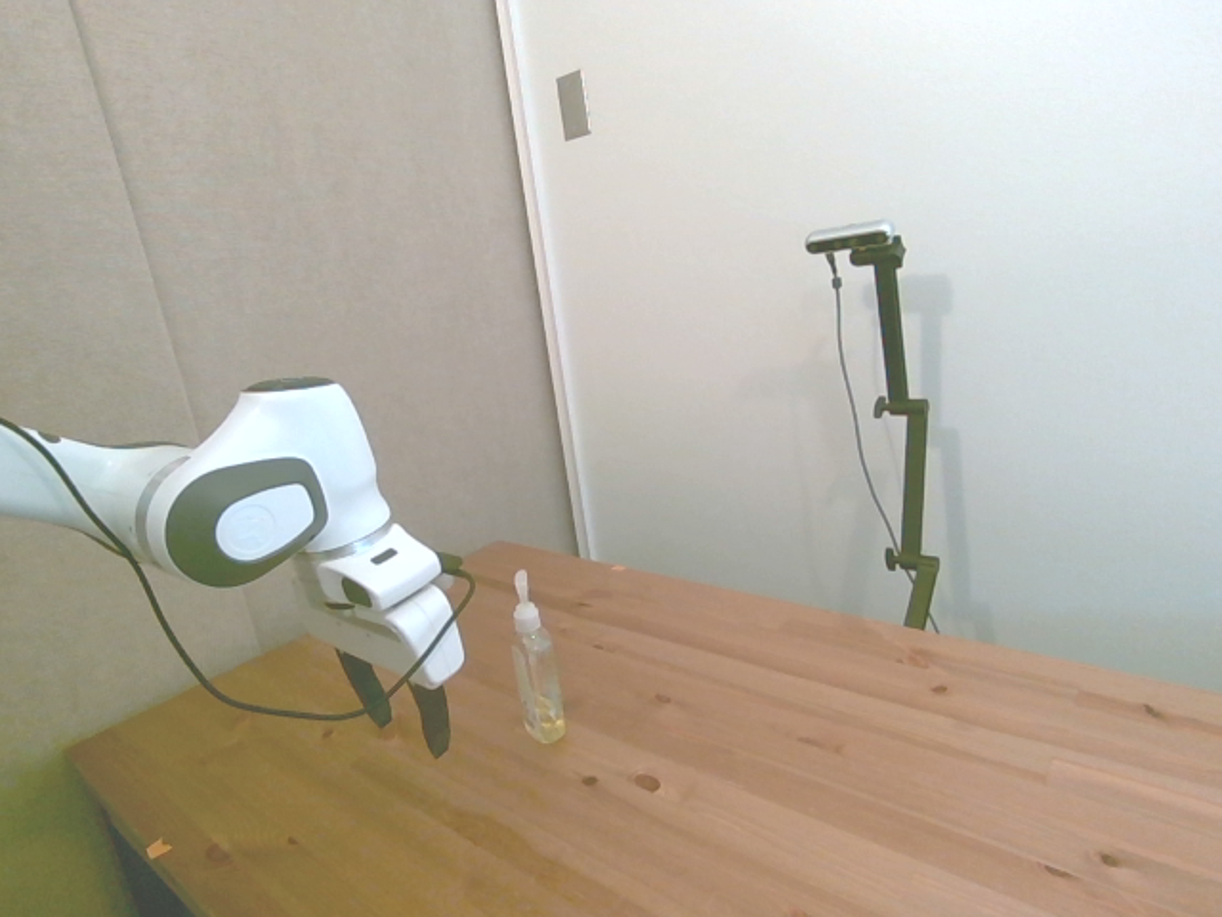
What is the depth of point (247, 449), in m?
0.54
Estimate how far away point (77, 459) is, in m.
0.55
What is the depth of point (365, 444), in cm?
61.5
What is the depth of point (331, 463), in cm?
58.5
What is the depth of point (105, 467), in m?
0.57
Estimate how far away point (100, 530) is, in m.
0.57
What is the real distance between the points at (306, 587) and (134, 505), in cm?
14.2
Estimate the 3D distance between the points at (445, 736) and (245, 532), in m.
0.28
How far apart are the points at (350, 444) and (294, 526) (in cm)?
8.1
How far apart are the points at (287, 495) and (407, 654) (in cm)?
16.4
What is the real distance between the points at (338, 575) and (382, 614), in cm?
4.6
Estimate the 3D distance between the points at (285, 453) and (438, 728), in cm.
28.1
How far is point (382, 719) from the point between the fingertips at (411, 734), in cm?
4.1
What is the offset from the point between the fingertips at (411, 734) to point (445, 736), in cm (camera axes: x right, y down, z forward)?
3.9, -0.9, -3.0
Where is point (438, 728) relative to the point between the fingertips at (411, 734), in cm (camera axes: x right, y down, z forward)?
3.4, -2.0, -4.1
